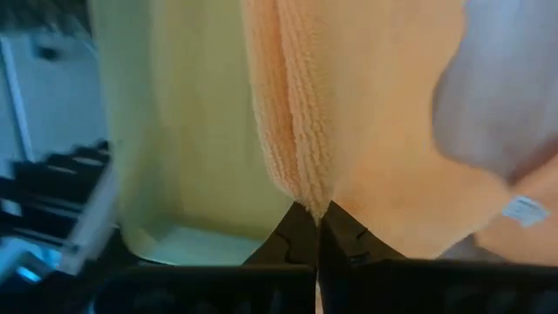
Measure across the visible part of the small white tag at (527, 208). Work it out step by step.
Actual size ~ 2.0 cm
Edges: (519, 223), (532, 200)
Apparent size = sqrt((532 - 519)**2 + (223 - 200)**2) = 26 px
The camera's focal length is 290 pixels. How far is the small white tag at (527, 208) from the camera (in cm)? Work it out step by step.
Distance = focal length * actual size / apparent size = 290 * 2.0 / 26 = 22.3 cm
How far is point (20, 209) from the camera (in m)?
0.356
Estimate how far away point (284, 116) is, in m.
0.103
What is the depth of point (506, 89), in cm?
19.9
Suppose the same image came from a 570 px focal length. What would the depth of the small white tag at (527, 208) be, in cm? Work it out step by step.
Distance = focal length * actual size / apparent size = 570 * 2.0 / 26 = 43.8 cm
